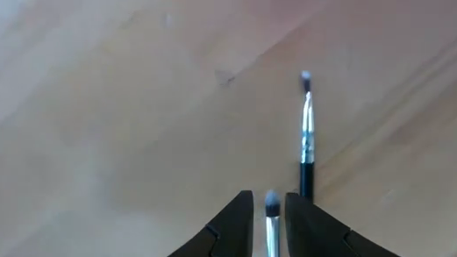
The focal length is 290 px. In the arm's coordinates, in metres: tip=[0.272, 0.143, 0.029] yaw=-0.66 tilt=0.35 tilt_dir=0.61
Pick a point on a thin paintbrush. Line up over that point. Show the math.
Thin paintbrush: pixel (270, 250)
Where the gripper would land: (260, 200)
Error right in the image ≈ 0.005 m
Error up in the image ≈ -0.025 m
Image right, in the arm's axes = (cos(yaw), sin(yaw)) = (cos(-0.66), sin(-0.66)) = (0.790, -0.613)
Image up, in the arm's axes = (-sin(yaw), cos(yaw)) = (0.613, 0.790)
Move = error right × image right + error up × image up = 0.005 × (0.790, -0.613) + (-0.025) × (0.613, 0.790) = (-0.011, -0.023) m
Target = tip + move = (0.272, 0.143) + (-0.011, -0.023) = (0.261, 0.120) m
Length of the move = √((-0.011)² + (-0.023)²) = 0.025 m
Lined up already (within 0.02 m)? 0.025 ≥ 0.02, so no
